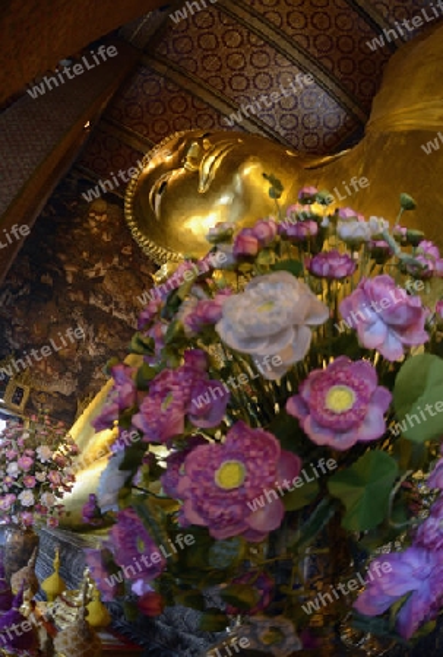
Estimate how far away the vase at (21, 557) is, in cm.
160.3
